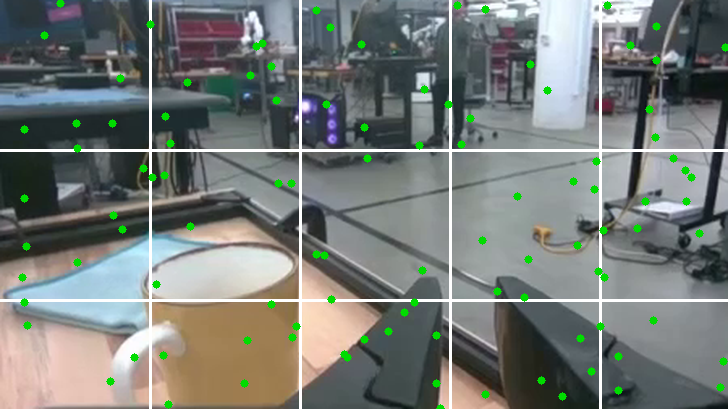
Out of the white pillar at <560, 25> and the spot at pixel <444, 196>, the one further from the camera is the white pillar at <560, 25>.
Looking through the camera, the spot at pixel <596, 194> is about 3.74 metres away.
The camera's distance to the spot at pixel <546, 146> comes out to 5.14 metres.
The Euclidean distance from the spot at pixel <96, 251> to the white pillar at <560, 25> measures 5.09 metres.
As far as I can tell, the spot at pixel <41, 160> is 1.01 metres from the camera.
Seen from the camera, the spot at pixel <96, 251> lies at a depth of 0.71 metres.
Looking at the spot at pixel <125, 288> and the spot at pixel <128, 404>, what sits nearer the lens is the spot at pixel <128, 404>.
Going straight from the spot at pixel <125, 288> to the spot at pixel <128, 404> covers 0.32 metres.
